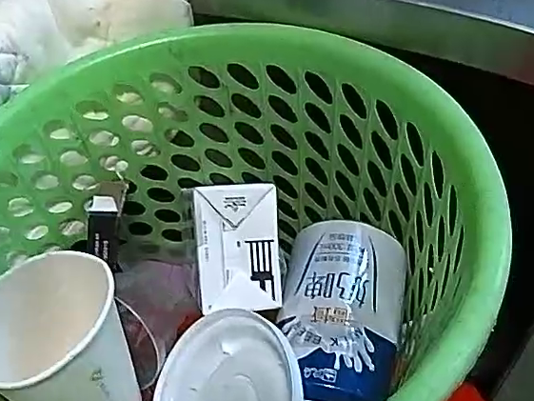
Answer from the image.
If a reach ended at the white paper cup instead of the white lid, which way must the arm go to fix it, right or left?
=> right
To slide the green perforated basket @ column 470, row 191 toward the centre of the photo, which side of it should you push on, left or right?
=> right
When swapping the white paper cup and the white lid, which object travels toward the right of the frame: the white paper cup or the white lid?
=> the white paper cup
